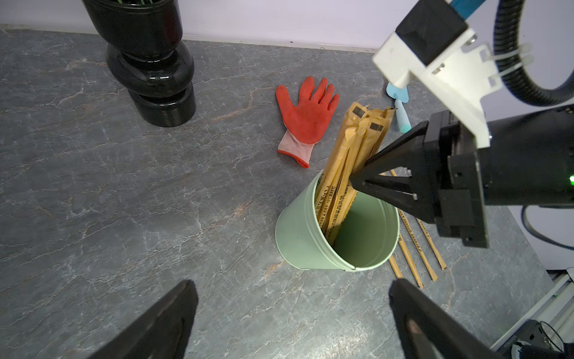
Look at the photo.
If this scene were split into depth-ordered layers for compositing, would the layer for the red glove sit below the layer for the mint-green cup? yes
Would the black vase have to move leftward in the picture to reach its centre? no
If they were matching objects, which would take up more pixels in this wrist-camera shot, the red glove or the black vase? the black vase
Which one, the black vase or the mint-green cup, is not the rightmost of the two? the black vase
